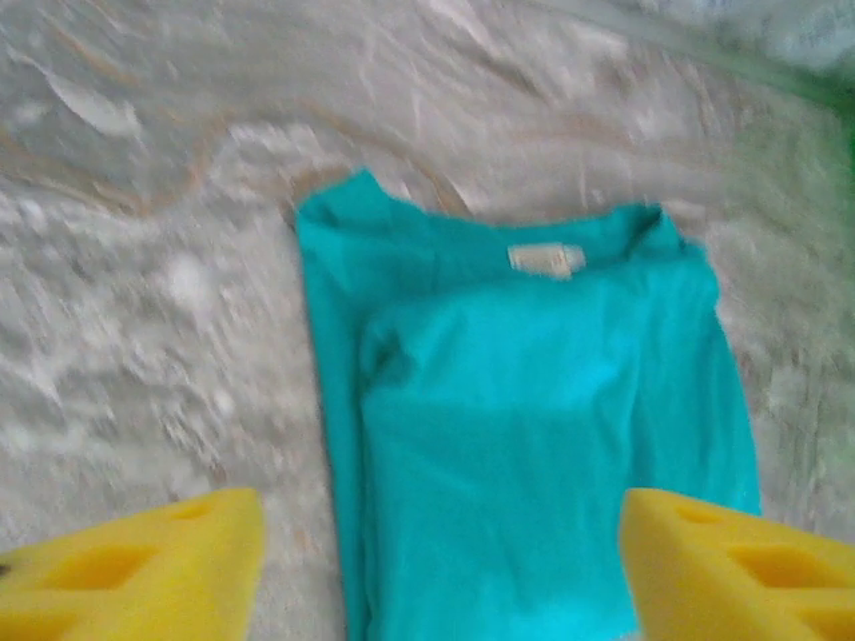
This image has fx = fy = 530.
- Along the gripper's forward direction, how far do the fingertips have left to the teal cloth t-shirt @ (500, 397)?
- 4.7 inches.
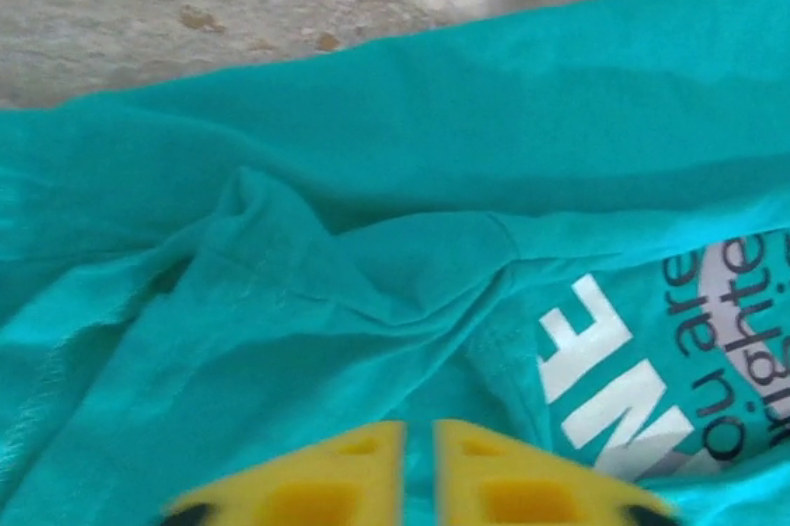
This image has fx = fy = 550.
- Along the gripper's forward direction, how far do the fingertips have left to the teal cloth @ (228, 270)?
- 1.6 inches.
